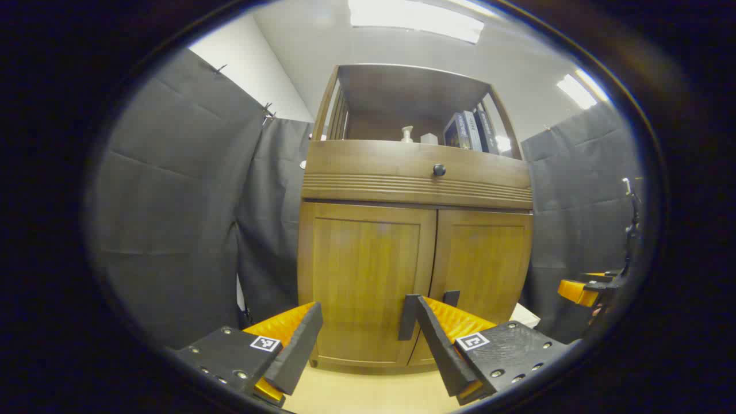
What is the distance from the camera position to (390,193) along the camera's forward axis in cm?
28.3

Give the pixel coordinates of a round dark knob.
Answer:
(439, 170)

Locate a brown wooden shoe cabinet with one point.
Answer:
(414, 172)

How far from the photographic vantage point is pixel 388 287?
0.270m

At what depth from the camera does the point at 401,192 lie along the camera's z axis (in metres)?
0.283

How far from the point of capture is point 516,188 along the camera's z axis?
11.25 inches

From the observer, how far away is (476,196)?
283mm

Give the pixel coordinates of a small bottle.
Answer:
(407,134)
